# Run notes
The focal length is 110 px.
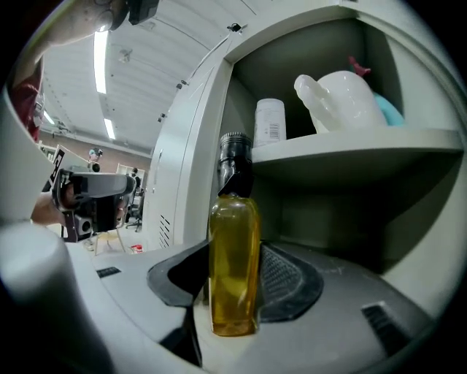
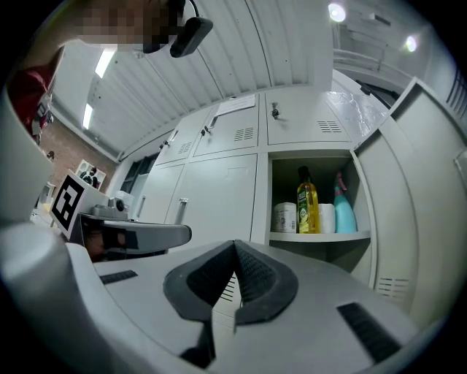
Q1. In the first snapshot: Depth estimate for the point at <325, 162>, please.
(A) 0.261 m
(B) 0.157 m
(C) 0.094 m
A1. C

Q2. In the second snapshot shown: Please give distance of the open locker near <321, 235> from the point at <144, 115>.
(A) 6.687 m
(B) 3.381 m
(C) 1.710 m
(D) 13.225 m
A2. B

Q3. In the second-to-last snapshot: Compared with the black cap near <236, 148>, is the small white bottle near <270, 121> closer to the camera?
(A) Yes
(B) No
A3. B

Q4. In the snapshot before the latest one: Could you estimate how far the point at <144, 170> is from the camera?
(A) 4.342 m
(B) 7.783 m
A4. A

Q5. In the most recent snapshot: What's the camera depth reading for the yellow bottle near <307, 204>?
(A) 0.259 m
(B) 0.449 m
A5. A

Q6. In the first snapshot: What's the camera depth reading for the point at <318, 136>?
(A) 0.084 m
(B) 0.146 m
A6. A

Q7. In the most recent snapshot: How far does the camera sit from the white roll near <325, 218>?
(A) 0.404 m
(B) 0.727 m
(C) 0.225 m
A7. C

